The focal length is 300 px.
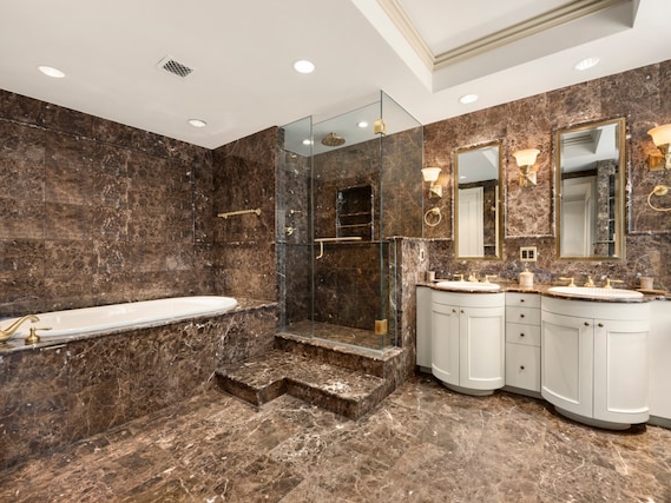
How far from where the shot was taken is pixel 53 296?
281 cm

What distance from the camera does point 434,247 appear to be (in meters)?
3.16

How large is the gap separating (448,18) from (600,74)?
131cm

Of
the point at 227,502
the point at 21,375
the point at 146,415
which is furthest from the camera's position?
the point at 146,415

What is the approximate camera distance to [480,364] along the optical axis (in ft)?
7.78

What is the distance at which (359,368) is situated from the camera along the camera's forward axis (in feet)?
8.35

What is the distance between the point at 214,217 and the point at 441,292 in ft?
9.90

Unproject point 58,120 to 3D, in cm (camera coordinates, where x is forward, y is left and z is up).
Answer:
(282, 254, 121)

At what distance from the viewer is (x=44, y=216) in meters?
2.77

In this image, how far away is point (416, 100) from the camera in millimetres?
2655

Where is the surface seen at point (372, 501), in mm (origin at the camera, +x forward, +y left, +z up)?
(1415, -179, -1198)

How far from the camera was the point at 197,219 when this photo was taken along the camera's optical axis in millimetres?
3848

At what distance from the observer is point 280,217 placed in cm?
331

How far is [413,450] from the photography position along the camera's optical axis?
1.77 meters

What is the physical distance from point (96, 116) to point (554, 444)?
4690 millimetres

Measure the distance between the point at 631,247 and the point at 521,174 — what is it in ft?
3.23

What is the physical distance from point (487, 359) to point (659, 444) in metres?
1.02

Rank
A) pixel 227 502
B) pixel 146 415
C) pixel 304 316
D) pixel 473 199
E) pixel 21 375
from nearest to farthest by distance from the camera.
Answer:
pixel 227 502 < pixel 21 375 < pixel 146 415 < pixel 473 199 < pixel 304 316

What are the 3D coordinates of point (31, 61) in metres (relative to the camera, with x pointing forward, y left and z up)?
(2.18, 2.15, 1.35)

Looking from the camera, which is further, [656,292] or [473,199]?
[473,199]

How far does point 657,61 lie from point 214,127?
3892 mm

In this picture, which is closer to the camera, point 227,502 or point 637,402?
point 227,502

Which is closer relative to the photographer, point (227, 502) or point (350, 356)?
point (227, 502)
